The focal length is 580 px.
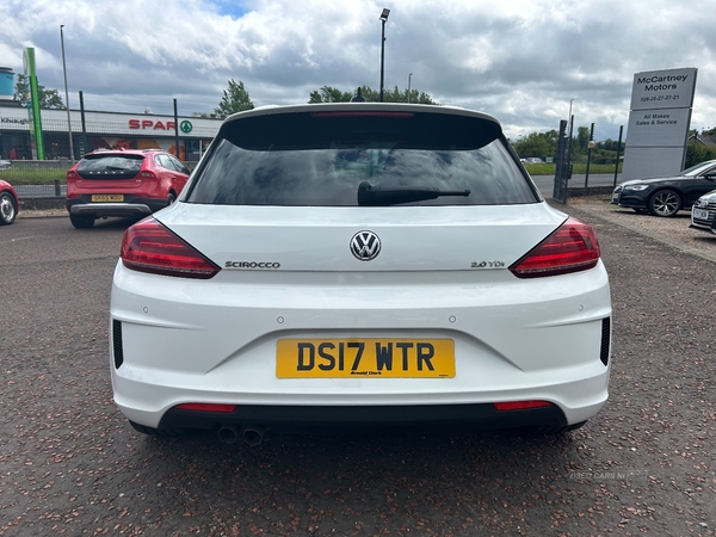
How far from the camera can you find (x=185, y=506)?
2.23m

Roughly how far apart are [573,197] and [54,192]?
652 inches

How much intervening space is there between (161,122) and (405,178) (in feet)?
175

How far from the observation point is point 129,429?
9.51 feet

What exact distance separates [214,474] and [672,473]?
1.96 metres

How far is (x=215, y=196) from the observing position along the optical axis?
2.31 meters

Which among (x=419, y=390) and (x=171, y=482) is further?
(x=171, y=482)

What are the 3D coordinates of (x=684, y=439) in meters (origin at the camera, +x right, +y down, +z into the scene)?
(1.57, 0.83, 2.81)

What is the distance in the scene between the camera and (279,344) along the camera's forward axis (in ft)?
6.71

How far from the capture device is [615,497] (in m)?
2.32

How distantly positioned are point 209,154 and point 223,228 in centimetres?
61

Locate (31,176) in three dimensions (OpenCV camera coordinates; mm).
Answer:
(-10491, -2973, 18734)

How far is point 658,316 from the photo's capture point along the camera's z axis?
5059 millimetres

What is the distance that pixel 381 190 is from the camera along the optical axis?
88.1 inches

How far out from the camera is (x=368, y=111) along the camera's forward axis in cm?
251

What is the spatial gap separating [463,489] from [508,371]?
23.8 inches

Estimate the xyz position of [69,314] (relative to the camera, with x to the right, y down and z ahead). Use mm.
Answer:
(-2486, 396, 5027)

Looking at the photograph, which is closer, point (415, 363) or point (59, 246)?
point (415, 363)

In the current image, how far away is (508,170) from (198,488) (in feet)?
6.02

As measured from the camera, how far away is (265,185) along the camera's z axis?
2291 mm

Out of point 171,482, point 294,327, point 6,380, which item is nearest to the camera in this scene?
point 294,327

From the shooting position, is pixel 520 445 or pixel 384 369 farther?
pixel 520 445

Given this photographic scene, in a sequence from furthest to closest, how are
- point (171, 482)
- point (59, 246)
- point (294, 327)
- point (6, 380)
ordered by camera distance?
point (59, 246) → point (6, 380) → point (171, 482) → point (294, 327)
